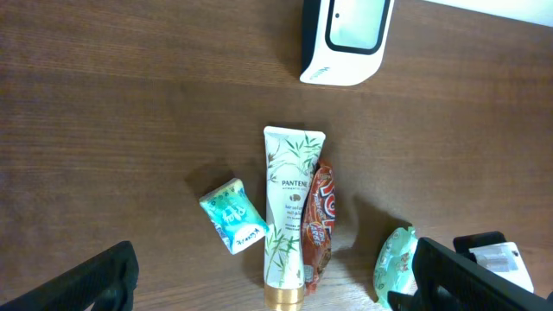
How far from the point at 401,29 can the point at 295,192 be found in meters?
0.30

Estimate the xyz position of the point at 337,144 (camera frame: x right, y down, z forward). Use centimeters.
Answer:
(8.3, -1.6, 38.8)

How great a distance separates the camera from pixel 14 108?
276 mm

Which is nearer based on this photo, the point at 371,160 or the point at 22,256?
the point at 22,256

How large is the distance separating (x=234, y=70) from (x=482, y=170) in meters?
0.44

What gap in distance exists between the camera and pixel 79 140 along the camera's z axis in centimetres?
29.3

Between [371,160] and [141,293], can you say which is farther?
[371,160]

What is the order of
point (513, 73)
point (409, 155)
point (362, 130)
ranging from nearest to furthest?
1. point (362, 130)
2. point (409, 155)
3. point (513, 73)

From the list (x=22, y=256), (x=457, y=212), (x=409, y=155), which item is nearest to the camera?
(x=22, y=256)

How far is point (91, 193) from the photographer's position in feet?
0.98

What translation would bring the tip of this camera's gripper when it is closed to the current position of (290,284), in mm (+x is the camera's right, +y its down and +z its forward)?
(16, 111, 219)

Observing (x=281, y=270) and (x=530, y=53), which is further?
(x=530, y=53)

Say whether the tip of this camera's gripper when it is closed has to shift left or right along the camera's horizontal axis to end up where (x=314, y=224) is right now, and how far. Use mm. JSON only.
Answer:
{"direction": "right", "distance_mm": 47}

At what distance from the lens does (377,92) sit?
0.41 metres

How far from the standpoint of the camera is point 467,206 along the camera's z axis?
465 millimetres

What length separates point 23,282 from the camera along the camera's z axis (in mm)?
280

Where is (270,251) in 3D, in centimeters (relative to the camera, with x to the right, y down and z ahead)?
(-0.8, 11.2, 32.7)

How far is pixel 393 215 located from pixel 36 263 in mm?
441

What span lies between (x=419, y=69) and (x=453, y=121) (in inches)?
4.11

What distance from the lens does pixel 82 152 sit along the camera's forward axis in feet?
0.97

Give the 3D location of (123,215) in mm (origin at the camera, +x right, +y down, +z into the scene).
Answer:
(-169, 65, 307)

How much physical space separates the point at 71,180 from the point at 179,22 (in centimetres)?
20.9

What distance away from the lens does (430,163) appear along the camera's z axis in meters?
0.44

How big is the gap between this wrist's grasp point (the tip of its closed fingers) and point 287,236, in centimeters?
23.2

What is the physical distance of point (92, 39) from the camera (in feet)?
0.97

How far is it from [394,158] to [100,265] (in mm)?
408

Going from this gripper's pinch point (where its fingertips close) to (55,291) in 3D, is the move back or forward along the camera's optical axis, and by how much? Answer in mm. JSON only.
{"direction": "back", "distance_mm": 30}
